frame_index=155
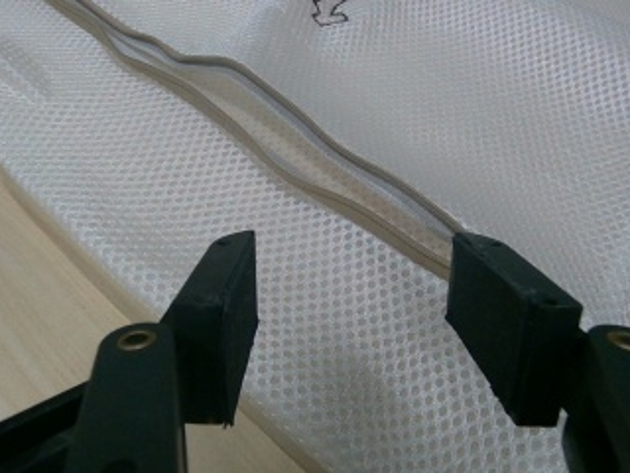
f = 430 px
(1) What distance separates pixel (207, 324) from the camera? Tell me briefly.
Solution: The depth of pixel (207, 324) is 7.1 centimetres.
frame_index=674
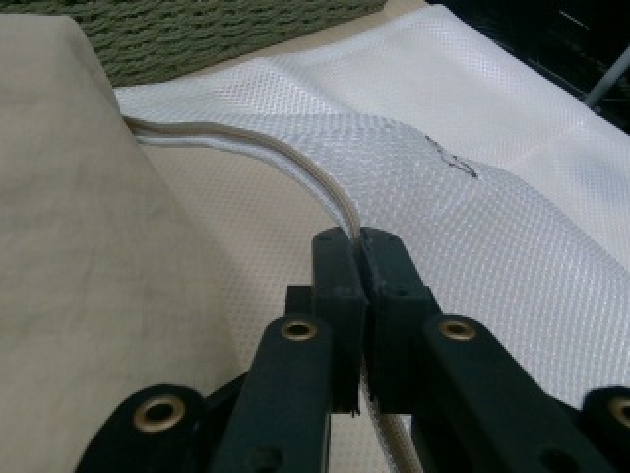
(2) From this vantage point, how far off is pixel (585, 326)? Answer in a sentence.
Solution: Relative to the camera, pixel (585, 326) sits at a depth of 23.2 centimetres.
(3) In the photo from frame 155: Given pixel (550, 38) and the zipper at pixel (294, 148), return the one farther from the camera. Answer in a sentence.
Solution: Between the zipper at pixel (294, 148) and pixel (550, 38), the one that lies farther from the camera is pixel (550, 38).
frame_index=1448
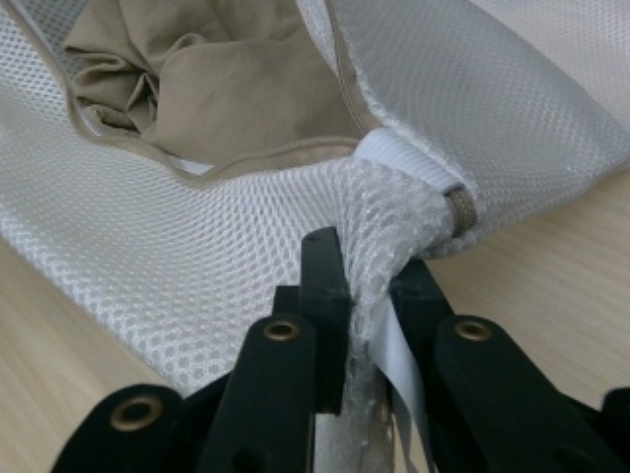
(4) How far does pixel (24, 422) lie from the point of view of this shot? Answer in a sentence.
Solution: The estimated depth of pixel (24, 422) from the camera is 29.4 centimetres.
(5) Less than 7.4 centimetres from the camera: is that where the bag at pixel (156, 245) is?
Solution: no
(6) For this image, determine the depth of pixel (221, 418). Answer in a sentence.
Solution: The distance between the camera and pixel (221, 418) comes out to 5.4 centimetres.
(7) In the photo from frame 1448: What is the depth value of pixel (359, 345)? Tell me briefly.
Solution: Along the camera's viewing axis, pixel (359, 345) is 8.5 centimetres out.
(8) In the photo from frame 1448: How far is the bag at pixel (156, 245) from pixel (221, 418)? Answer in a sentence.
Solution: The bag at pixel (156, 245) and pixel (221, 418) sit about 12.7 centimetres from each other.
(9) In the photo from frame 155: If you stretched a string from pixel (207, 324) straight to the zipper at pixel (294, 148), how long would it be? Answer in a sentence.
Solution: Measured point to point, pixel (207, 324) and the zipper at pixel (294, 148) are 11.4 centimetres apart.
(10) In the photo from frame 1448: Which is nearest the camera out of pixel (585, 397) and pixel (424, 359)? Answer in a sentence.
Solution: Of pixel (585, 397) and pixel (424, 359), nearest the camera position is pixel (424, 359).
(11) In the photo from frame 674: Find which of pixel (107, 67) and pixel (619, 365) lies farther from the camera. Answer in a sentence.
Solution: Of pixel (107, 67) and pixel (619, 365), the one farther from the camera is pixel (107, 67).
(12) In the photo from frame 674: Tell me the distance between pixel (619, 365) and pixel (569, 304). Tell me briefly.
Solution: As the crow flies, pixel (619, 365) to pixel (569, 304) is 3.7 centimetres.
